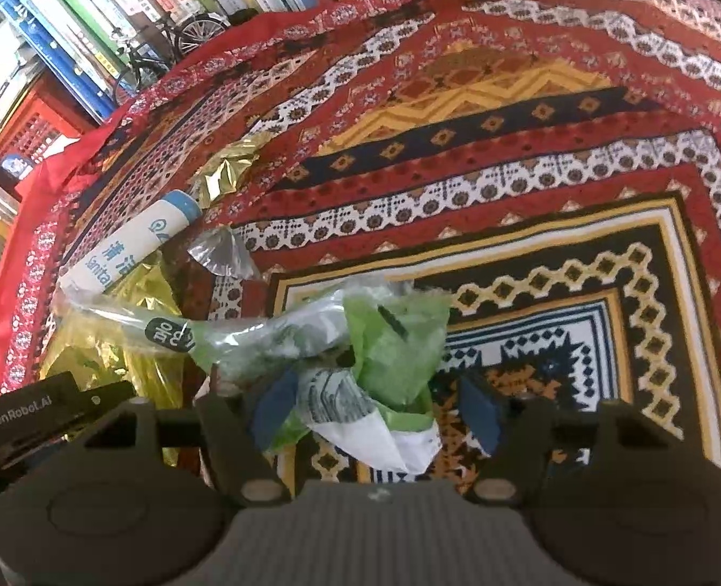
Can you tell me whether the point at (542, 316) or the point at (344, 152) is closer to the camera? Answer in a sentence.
Between the point at (542, 316) and the point at (344, 152), the one more in the foreground is the point at (542, 316).
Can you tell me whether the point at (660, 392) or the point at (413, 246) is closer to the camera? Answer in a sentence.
Between the point at (660, 392) and the point at (413, 246), the one more in the foreground is the point at (660, 392).
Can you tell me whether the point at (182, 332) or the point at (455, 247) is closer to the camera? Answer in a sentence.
Between the point at (182, 332) and the point at (455, 247), the one more in the foreground is the point at (182, 332).
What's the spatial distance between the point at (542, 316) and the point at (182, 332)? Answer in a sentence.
As the crow flies, the point at (542, 316) to the point at (182, 332) is 16.2 cm.
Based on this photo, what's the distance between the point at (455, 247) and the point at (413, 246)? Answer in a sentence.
The estimated distance from the point at (413, 246) to the point at (455, 247) is 2.2 cm.
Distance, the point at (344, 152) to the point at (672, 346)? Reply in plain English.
Straight-line distance, the point at (344, 152) to the point at (672, 346): 21.8 cm.
